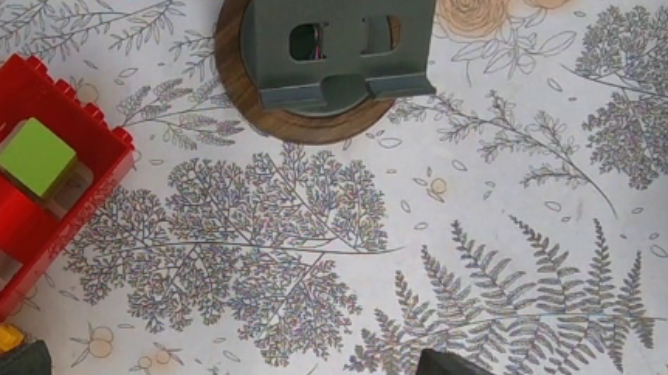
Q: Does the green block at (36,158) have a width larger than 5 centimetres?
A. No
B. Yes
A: A.
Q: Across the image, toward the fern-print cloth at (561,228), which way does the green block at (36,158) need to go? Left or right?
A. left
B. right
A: B.
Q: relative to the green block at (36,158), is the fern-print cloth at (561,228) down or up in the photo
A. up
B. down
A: B.
